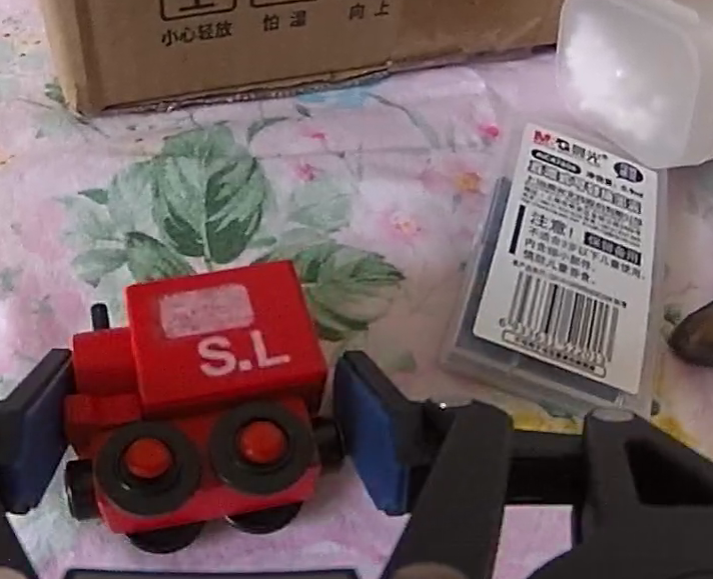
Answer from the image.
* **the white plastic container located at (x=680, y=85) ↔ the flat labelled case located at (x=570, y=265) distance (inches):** 2.4
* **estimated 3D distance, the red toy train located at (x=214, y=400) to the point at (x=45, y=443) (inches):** 1.2
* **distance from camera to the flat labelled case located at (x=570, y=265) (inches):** 7.4
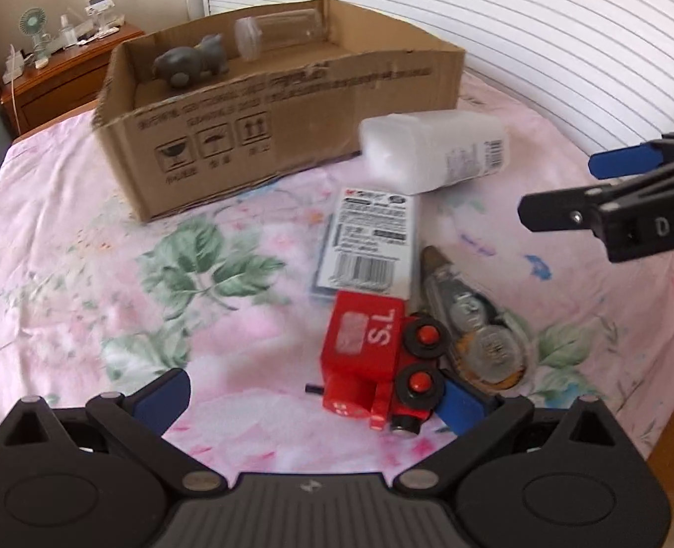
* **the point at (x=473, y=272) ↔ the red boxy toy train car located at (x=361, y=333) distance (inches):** 3.6
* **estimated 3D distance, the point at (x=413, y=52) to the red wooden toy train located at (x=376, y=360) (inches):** 7.7
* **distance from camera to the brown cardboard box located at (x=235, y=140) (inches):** 8.0
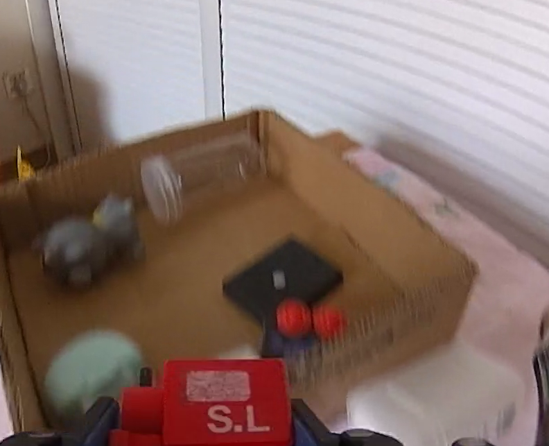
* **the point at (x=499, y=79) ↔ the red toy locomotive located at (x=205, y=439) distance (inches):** 20.0
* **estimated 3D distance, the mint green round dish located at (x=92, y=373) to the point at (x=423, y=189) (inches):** 13.8
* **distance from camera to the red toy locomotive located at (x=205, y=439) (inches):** 4.7
